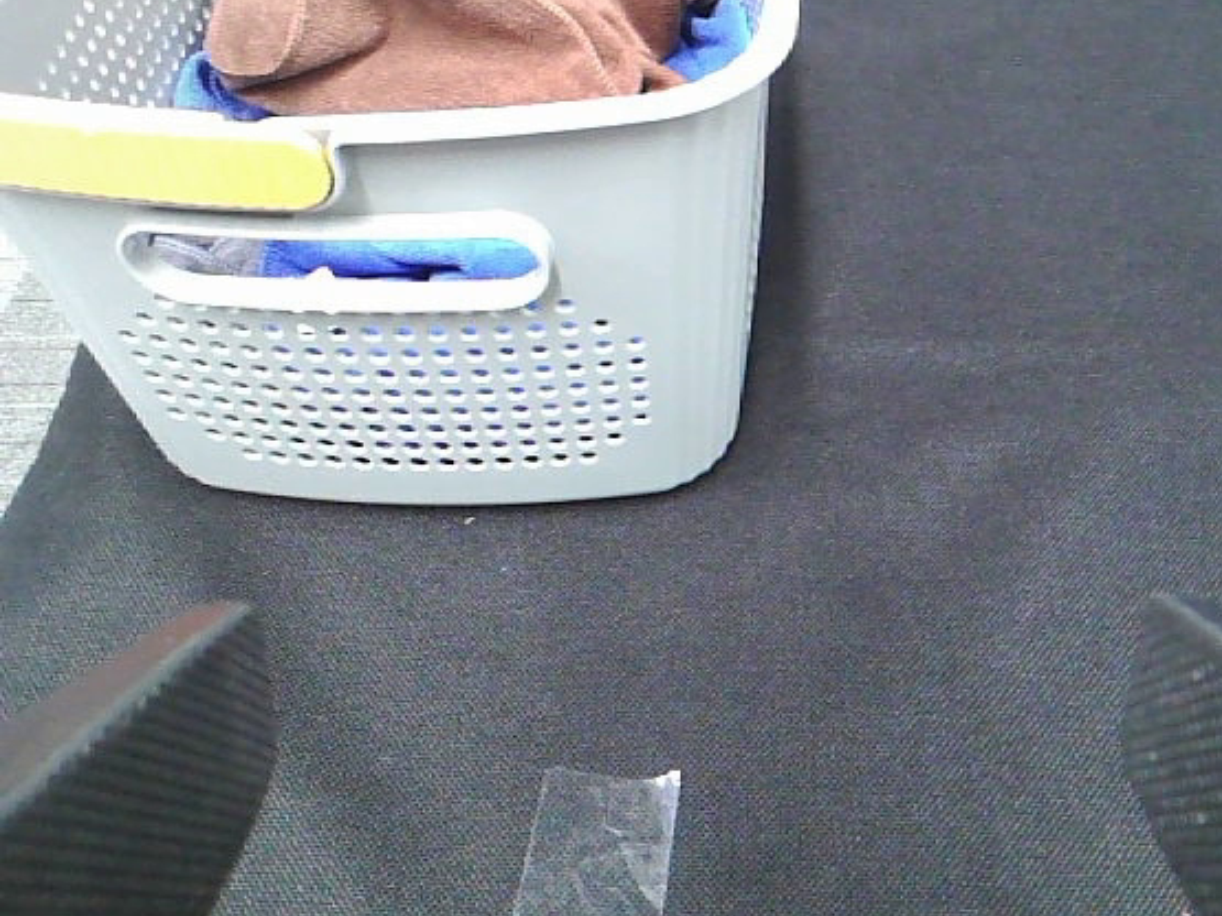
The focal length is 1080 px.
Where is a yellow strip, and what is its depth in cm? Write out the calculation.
Position in the image: (166, 159)
Endpoints: (160, 203), (169, 111)
Size in pixels = √((169 − 160)² + (203 − 111)²) = 92 px
True size ≈ 2.5 cm
Depth = focal length × true size ÷ size in pixels = 1080 × 2.5 ÷ 92 = 29.3 cm
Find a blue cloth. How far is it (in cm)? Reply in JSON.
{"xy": [716, 34], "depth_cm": 54.9}
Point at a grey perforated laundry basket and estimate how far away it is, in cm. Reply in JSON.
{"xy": [443, 375], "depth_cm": 35.6}
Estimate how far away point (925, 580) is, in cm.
40.5
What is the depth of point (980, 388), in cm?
46.3
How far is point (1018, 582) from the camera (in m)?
0.40
